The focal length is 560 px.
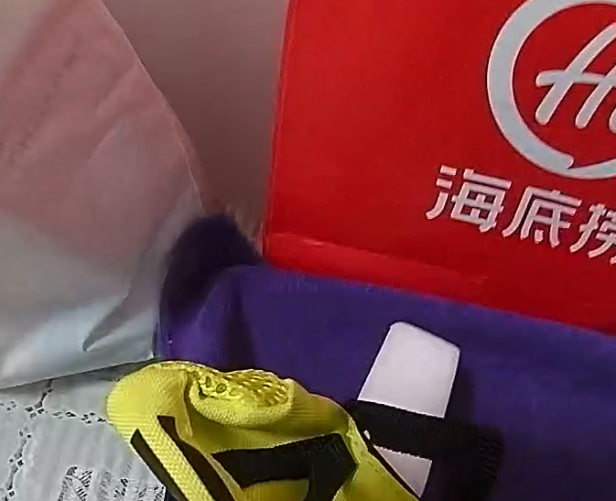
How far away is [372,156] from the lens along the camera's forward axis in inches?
8.67

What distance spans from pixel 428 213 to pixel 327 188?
4.3 centimetres

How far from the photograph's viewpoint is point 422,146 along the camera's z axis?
8.42 inches

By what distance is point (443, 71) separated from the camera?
19.4 centimetres

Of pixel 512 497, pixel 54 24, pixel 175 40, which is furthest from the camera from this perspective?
pixel 175 40

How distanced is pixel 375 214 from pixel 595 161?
0.307ft

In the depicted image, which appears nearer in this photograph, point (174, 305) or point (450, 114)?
point (450, 114)

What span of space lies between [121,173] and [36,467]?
121mm

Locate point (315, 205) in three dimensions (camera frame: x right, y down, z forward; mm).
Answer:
(3, -19, 238)

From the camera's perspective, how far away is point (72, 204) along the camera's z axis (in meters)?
0.18

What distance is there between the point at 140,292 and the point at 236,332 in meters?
0.04

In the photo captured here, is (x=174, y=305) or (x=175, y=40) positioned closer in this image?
(x=174, y=305)

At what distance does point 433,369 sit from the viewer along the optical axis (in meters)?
0.20

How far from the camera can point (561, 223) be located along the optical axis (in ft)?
0.74

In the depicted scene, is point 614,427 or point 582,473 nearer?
point 582,473

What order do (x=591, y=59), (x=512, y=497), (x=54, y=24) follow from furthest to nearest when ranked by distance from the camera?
(x=512, y=497), (x=591, y=59), (x=54, y=24)

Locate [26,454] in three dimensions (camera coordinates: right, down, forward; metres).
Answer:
(-0.120, 0.076, 0.203)

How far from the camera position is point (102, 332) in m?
0.22

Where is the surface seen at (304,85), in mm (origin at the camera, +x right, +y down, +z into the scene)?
(-2, -63, 206)

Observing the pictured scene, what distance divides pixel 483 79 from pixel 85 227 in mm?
148

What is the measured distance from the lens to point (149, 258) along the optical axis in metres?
0.23

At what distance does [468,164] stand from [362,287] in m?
0.07

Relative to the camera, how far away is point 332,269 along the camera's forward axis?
0.26 meters
